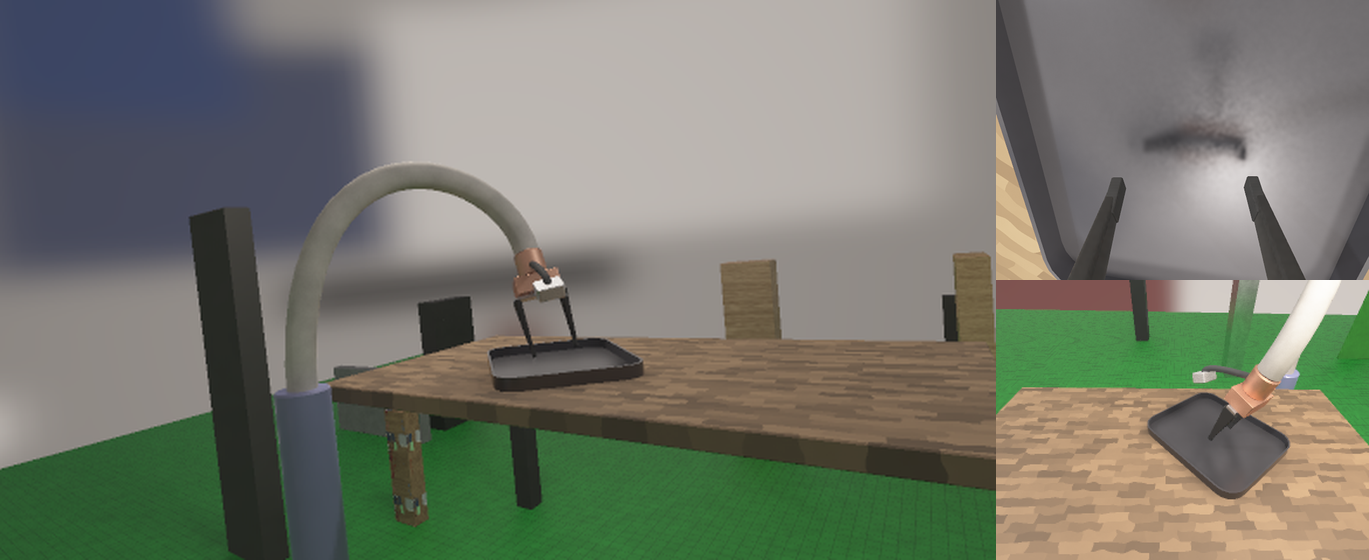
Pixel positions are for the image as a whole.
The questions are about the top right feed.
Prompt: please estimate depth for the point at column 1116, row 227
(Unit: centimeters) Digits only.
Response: 17.9

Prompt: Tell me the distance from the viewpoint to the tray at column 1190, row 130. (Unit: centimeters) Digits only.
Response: 13.6

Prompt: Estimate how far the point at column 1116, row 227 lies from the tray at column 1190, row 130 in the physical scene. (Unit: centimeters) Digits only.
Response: 11.1

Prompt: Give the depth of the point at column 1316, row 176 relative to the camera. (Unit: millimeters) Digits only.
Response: 137

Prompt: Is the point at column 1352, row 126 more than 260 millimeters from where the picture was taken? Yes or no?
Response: No.

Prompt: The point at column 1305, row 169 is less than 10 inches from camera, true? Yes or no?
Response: Yes.

